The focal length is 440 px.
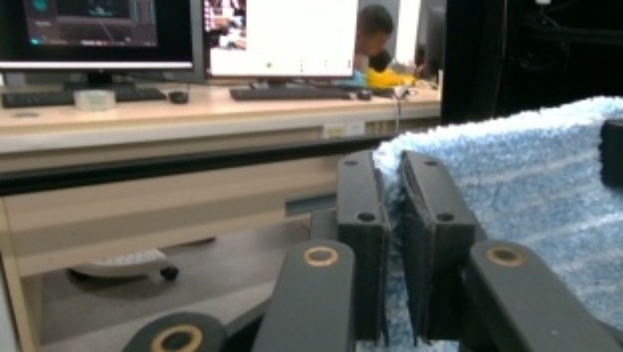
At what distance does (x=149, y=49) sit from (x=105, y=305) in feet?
3.05

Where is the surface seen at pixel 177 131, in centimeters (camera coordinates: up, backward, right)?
(12.8, -125.1, -37.4)

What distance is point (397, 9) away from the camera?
498.0 cm

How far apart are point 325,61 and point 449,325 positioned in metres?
1.78

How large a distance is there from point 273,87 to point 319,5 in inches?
14.62

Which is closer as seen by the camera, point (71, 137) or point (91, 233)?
point (71, 137)

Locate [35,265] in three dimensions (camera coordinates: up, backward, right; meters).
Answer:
(-0.243, -1.244, -0.751)

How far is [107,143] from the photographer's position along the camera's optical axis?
1.17 meters

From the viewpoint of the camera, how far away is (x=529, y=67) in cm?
136.2

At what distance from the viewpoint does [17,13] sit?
135.3 cm

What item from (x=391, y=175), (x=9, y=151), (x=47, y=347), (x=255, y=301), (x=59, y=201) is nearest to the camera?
(x=391, y=175)

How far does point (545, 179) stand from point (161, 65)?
5.284ft

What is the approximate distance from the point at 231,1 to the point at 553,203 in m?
1.59

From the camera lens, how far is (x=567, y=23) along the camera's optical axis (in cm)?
125.4

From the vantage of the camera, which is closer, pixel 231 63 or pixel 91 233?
pixel 91 233

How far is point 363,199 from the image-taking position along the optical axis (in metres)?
0.09

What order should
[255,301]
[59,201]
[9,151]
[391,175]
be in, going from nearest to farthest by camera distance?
1. [391,175]
2. [9,151]
3. [59,201]
4. [255,301]

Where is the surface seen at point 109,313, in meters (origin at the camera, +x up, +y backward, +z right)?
(-0.482, -1.593, -0.707)

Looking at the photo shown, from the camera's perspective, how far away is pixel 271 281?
1.80 meters

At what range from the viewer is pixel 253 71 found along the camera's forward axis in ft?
5.54

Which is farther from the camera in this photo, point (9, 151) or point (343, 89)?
point (343, 89)

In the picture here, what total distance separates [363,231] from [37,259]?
1.40 meters

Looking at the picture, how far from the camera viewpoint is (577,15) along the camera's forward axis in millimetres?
1227
